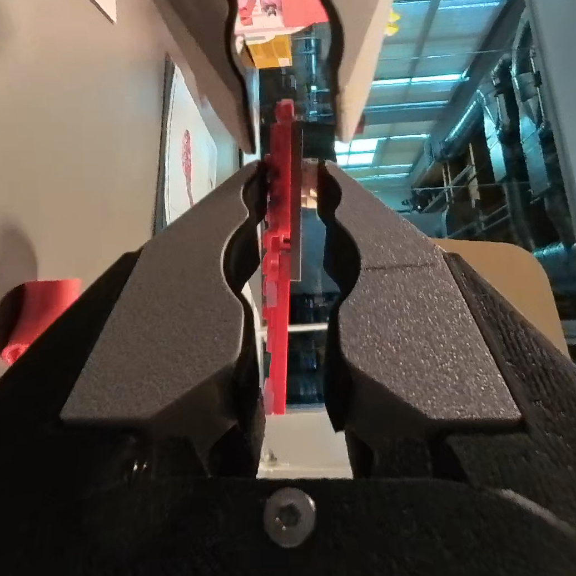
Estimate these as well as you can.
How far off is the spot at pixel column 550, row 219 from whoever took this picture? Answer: 3726 mm
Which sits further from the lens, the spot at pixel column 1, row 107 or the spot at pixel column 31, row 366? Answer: The spot at pixel column 1, row 107
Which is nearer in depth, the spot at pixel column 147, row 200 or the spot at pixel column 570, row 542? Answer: The spot at pixel column 570, row 542
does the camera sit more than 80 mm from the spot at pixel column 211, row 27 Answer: Yep
